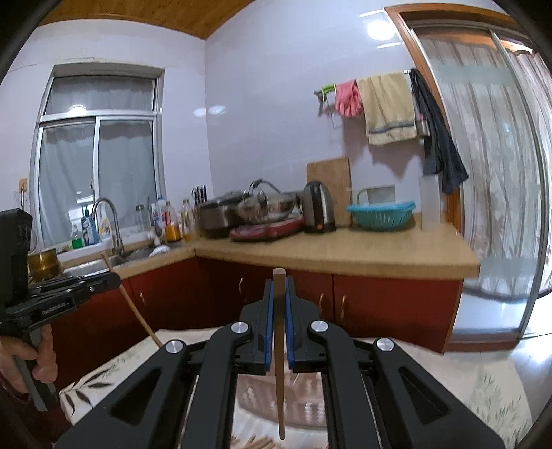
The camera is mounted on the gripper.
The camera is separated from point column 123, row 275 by 71 centimetres.
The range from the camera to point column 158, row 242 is 125 centimetres.
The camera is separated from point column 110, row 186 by 122 centimetres.
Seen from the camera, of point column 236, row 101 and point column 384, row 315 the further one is point column 236, row 101.
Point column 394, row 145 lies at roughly 86 centimetres from the camera.
